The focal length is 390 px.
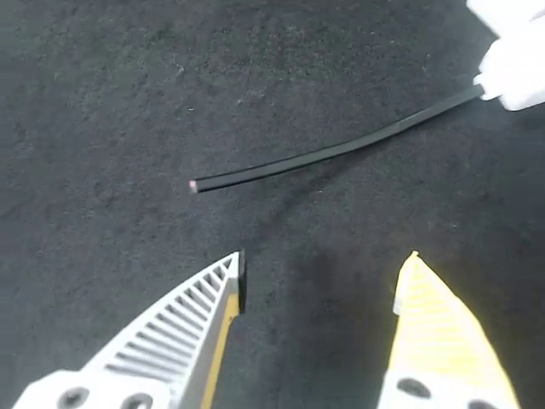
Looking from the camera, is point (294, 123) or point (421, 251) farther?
point (294, 123)

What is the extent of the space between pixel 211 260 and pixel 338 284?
5.4 cm

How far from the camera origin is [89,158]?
7.34 inches

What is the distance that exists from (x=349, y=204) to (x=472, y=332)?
3.24 inches

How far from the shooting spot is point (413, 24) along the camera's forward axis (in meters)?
0.18

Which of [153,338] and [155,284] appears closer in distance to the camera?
[153,338]

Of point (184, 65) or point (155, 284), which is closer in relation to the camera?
point (155, 284)

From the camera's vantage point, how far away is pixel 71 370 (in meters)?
0.16

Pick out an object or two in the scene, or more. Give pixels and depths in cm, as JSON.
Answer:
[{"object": "black cloth table", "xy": [128, 101], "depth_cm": 19.2}]

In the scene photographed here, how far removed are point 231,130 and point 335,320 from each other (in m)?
0.10

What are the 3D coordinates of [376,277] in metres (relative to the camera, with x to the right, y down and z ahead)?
(0.045, 0.031, 0.155)

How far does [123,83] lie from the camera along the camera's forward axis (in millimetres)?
196

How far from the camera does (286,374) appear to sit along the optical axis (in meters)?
0.15

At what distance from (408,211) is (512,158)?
0.05m

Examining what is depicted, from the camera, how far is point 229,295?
0.364ft

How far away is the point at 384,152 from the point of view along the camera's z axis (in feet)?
0.55

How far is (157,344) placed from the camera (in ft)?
0.29

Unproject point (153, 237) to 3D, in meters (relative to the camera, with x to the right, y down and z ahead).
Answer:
(-0.049, 0.016, 0.171)
